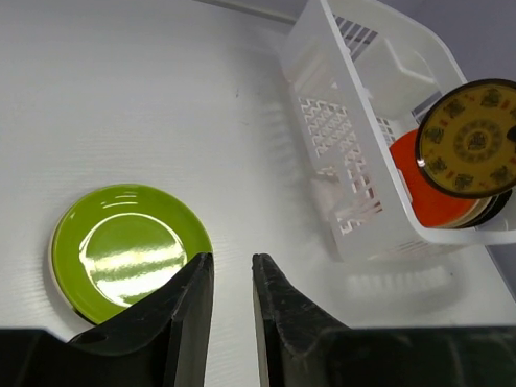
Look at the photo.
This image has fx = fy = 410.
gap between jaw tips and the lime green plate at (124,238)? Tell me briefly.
My estimate: 0.270 meters.
